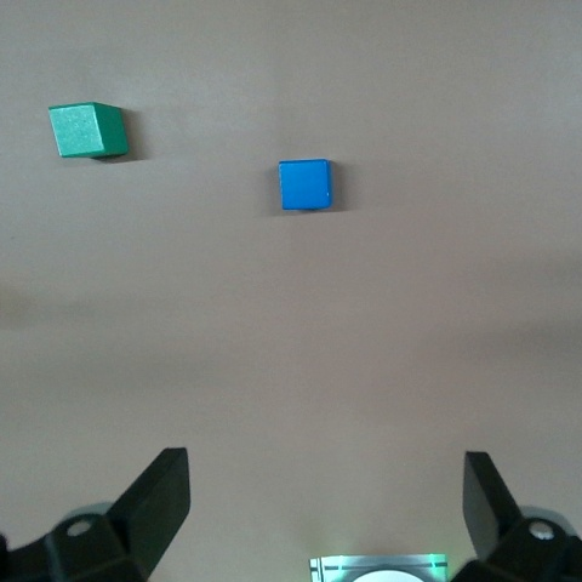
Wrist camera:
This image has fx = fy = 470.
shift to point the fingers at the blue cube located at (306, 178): Left 4cm, then up 14cm.
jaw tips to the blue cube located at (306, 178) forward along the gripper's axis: 34cm.
